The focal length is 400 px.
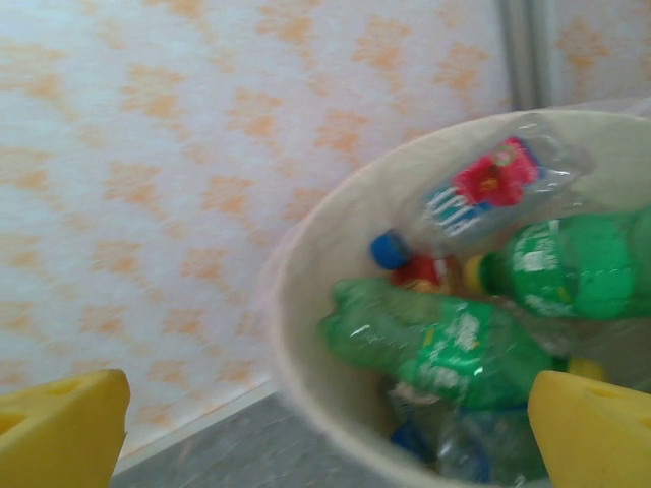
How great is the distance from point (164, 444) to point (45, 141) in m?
0.46

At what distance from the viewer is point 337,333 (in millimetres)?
263

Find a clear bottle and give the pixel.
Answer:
[498,178]

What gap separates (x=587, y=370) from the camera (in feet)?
0.69

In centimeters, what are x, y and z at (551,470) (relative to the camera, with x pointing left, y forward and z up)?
(-4.8, 8.6, -5.0)

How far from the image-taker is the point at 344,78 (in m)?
0.40

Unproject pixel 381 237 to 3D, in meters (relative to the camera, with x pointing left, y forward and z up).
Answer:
(-0.046, 0.347, 0.003)

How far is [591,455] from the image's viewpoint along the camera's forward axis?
7.3cm

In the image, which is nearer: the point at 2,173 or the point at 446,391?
the point at 446,391

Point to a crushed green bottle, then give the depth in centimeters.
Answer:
[437, 341], 22.9 centimeters

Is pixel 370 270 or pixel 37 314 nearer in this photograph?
pixel 370 270

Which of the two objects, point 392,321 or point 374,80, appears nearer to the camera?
point 392,321

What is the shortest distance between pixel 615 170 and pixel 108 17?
40.4 cm

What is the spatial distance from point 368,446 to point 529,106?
0.41 metres

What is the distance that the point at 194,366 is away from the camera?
559 mm

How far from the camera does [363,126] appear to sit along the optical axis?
1.415 feet

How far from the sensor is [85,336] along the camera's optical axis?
1.594 ft

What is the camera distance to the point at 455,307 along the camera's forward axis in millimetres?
241

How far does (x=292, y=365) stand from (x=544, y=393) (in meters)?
0.15

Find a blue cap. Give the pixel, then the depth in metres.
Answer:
(387, 249), 0.339 metres

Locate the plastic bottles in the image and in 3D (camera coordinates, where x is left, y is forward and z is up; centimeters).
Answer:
(478,325), at (-8.6, 22.8, -4.9)
